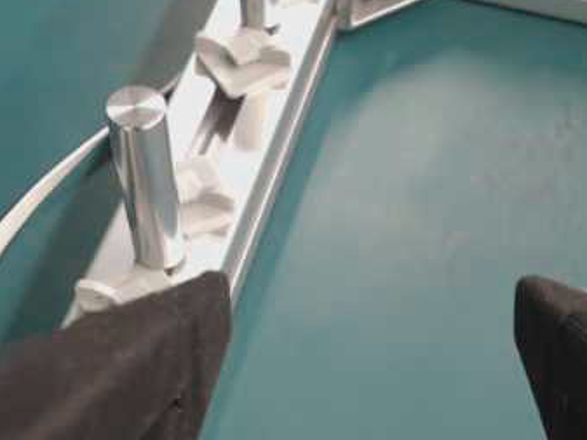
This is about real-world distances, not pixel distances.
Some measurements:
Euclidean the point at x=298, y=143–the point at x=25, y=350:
19.7cm.
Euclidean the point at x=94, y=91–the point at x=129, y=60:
1.5cm.
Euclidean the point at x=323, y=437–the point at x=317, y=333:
2.8cm.
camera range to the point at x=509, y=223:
29.7cm.
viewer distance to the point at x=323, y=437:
25.8cm.
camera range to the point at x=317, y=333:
27.5cm.
